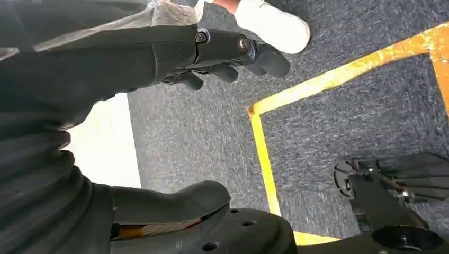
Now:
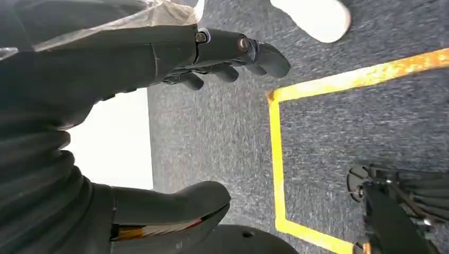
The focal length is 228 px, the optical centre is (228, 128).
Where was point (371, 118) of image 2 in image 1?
[344, 115]
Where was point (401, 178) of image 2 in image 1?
[382, 166]
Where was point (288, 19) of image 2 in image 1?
[255, 37]
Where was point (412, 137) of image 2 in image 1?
[383, 126]
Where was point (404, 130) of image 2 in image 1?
[375, 121]
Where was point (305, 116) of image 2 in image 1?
[286, 123]
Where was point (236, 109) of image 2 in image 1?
[220, 128]
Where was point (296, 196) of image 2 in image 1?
[290, 203]
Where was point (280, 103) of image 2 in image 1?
[261, 115]
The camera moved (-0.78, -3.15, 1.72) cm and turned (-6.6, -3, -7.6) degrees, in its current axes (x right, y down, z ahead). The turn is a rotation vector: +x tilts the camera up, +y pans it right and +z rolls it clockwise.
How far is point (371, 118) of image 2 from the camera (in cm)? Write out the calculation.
Same point in image 1: (344, 115)
Lens distortion: small
Without the rotation = (344, 115) rotated by (6.6, 3, 7.6) degrees = (363, 105)
Disparity in y = 105 − 118 = -13 px
Pixels from centre = 105 − 128 = -23 px
Depth = (focal length × move down − pixels from centre × move ahead) ÷ disparity = (228 × (-3.15) − (-23) × 1.72) ÷ (-13) = (-718.2 − (-39.56)) ÷ (-13) = -678.64 ÷ (-13) = 52.2 cm
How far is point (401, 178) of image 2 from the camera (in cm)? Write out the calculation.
Same point in image 1: (382, 166)
Lens distortion: small
Without the rotation = (382, 166) rotated by (6.6, 3, 7.6) degrees = (392, 161)
Disparity in y = 161 − 178 = -17 px
Pixels from centre = 161 − 128 = 33 px
Depth = (focal length × move down − pixels from centre × move ahead) ÷ disparity = (228 × (-3.15) − 33 × 1.72) ÷ (-17) = (-718.2 − 56.76) ÷ (-17) = -774.96 ÷ (-17) = 45.6 cm
